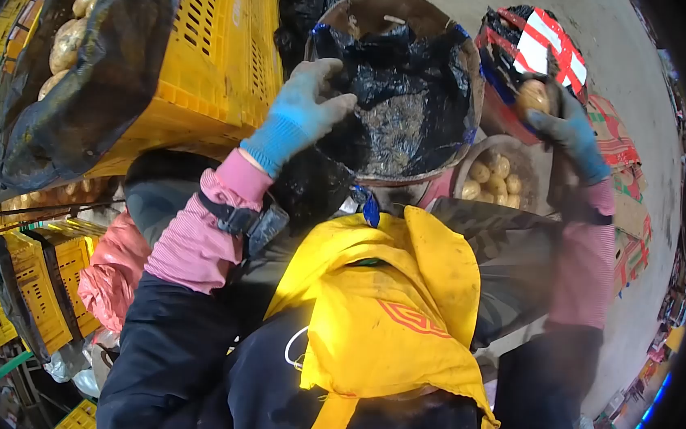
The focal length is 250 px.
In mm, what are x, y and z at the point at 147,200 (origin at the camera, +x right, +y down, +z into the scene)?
(-253, -18, 254)

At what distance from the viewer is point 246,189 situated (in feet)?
0.809

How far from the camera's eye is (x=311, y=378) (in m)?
0.159

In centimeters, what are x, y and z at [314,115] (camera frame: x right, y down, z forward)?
(-2.9, -10.5, 25.0)

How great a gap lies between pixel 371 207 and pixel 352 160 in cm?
15.3

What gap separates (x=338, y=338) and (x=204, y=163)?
0.969 feet

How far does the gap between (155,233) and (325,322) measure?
260 mm

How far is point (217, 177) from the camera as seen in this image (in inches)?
9.48

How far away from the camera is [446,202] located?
0.595 meters

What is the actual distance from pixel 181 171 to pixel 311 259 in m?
0.233

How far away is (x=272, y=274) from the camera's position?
0.356 metres

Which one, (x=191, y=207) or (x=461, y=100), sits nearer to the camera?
(x=191, y=207)

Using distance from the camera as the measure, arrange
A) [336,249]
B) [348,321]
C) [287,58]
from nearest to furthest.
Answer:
[348,321] < [336,249] < [287,58]

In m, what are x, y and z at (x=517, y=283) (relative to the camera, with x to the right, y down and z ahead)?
(0.283, 0.109, 0.320)

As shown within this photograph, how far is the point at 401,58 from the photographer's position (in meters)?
0.569

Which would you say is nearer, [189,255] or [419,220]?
[189,255]

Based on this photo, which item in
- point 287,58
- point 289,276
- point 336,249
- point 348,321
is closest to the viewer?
point 348,321

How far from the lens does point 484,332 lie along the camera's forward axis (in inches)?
13.00

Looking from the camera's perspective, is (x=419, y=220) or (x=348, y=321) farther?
(x=419, y=220)

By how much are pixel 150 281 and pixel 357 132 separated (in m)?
0.559

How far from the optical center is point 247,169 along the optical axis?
0.239 meters

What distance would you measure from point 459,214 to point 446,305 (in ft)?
0.856

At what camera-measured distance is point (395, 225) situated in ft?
1.792
